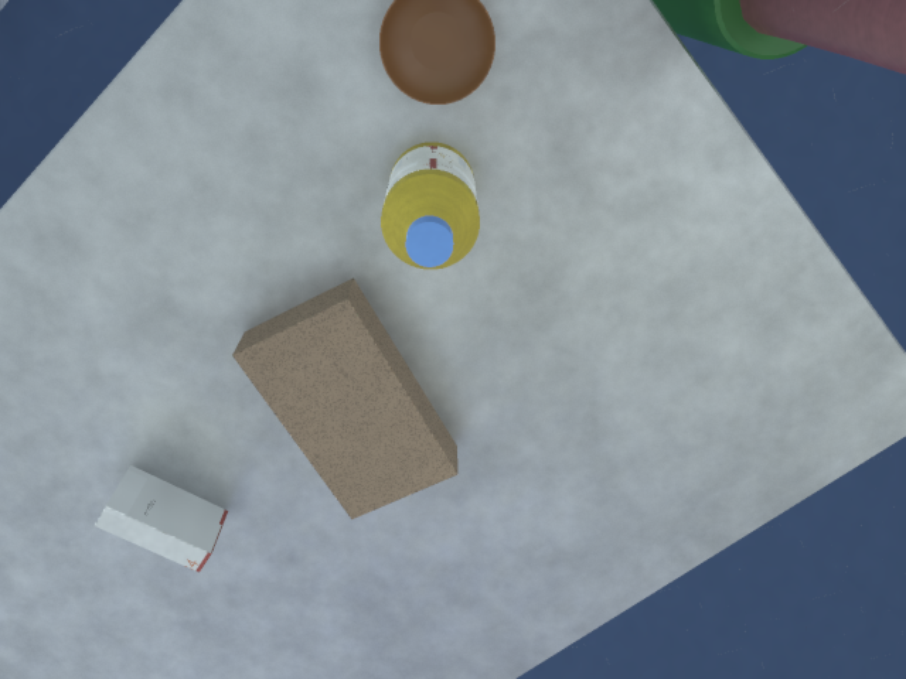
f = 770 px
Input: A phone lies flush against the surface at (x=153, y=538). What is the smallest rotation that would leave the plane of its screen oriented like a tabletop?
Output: 1 degree
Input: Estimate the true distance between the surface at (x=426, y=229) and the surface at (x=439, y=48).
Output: 0.169 m
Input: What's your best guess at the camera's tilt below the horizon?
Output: 64 degrees
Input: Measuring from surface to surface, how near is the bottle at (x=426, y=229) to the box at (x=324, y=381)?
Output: 0.070 m
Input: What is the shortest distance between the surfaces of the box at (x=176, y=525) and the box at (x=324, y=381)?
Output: 0.124 m
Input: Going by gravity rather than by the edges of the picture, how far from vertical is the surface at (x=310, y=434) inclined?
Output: 90 degrees
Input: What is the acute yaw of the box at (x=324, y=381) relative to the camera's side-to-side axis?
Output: 63 degrees
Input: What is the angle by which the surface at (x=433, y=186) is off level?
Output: 54 degrees
